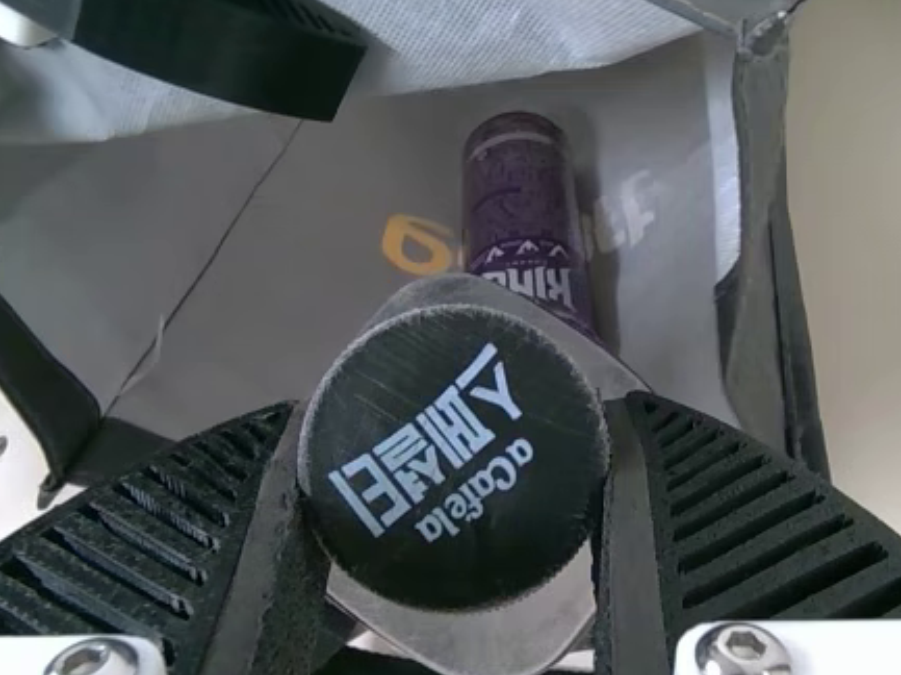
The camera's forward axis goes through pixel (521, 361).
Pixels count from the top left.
### Where would the dark cylinder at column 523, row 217 be in the camera's coordinate system (x right, y down, z forward)? Give x, y, z in millimetres.
(1, -62, 352)

